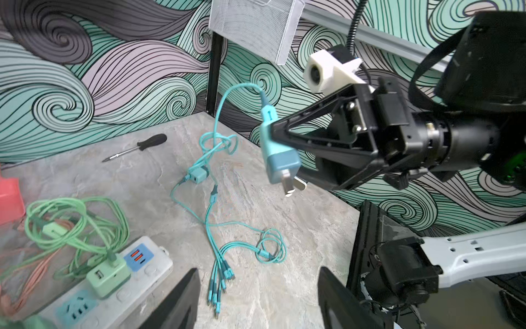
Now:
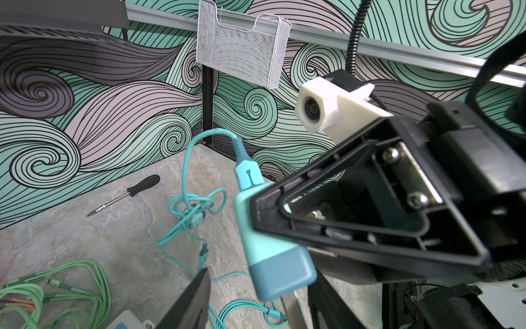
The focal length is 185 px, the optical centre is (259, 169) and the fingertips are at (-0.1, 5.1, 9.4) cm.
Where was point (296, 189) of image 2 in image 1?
[295, 121]
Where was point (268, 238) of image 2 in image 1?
[278, 144]
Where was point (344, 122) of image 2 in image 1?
[334, 86]
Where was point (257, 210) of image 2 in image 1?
[274, 129]
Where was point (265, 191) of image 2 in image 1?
[279, 121]
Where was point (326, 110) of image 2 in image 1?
[324, 77]
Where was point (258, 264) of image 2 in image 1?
[272, 155]
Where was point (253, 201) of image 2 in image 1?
[272, 125]
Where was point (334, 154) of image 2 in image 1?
[319, 103]
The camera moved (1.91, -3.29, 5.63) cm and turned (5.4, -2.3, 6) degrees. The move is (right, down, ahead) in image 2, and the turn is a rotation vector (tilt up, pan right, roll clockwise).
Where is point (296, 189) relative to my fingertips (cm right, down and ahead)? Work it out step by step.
In image 1: (295, 121)
Lens distortion: small, but non-square pixels can throw off triangulation
Depth by eye ≈ 8.6 cm
Right of the camera = (x - centre x) * depth / focal length = (296 - 259) * 8.6 / 185 = 1.7 cm
Down from the camera = (y - centre y) * depth / focal length = (189 - 169) * 8.6 / 185 = 0.9 cm
Offset = (right, down, depth) - fingertips = (1.7, 0.9, 8.6) - (-0.1, 5.1, 9.4) = (1.8, -4.2, -0.8) cm
Is that point where the fingertips would close? no
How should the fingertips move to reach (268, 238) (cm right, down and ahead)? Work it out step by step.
In image 1: (278, 144)
Lens distortion: small, but non-square pixels can throw off triangulation
Depth by eye ≈ 8.0 cm
Right of the camera ≈ 0.4 cm
Down from the camera ≈ 2.8 cm
Offset = (right, down, depth) - fingertips = (0.4, 2.8, 8.0) - (-0.1, 5.1, 9.4) = (0.5, -2.3, -1.4) cm
Is that point where the fingertips would close? no
